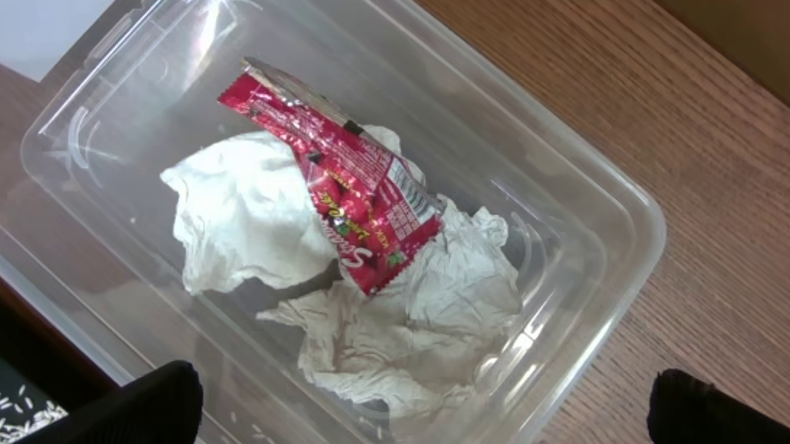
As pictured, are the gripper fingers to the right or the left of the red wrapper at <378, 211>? right
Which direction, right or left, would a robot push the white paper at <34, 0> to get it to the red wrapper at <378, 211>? right
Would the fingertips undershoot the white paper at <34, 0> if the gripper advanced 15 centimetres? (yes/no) yes
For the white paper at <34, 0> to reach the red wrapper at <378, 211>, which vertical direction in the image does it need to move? down
